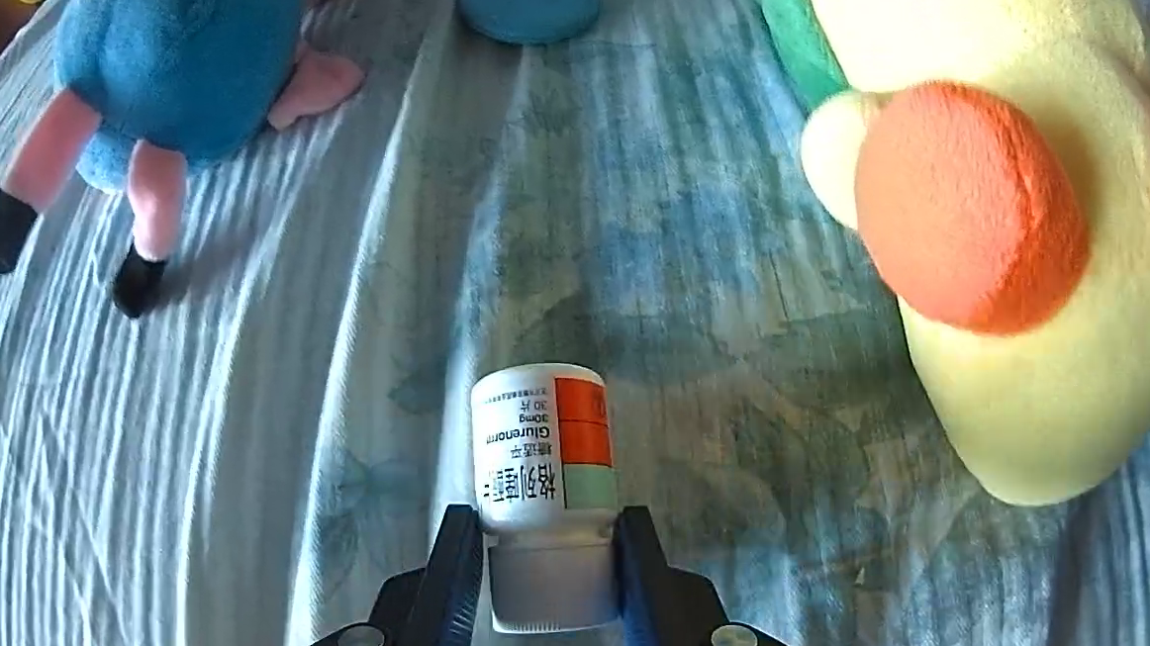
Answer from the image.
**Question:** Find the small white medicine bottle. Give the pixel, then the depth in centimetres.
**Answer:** (543,472), 10.6 centimeters

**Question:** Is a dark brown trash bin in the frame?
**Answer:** no

